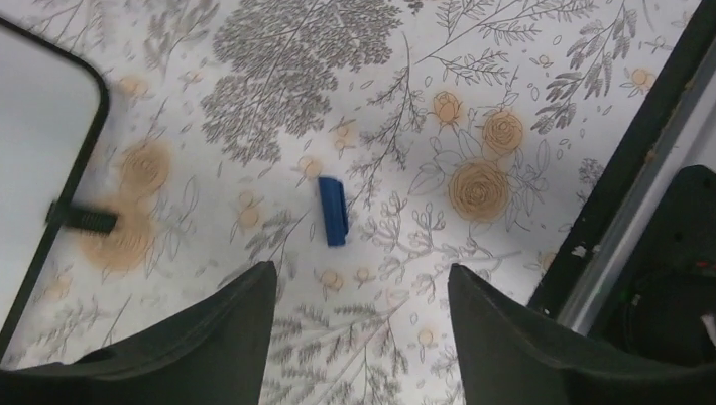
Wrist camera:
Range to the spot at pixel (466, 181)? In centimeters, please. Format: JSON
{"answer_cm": 26.6}
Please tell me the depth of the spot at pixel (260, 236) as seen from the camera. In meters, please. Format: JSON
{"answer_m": 0.256}
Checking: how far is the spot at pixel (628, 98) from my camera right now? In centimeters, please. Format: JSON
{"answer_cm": 27.7}
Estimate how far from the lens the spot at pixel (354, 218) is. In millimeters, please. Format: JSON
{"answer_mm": 260}
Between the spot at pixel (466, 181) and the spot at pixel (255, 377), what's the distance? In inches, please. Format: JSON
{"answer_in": 7.3}
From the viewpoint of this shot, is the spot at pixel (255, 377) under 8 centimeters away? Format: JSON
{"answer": false}
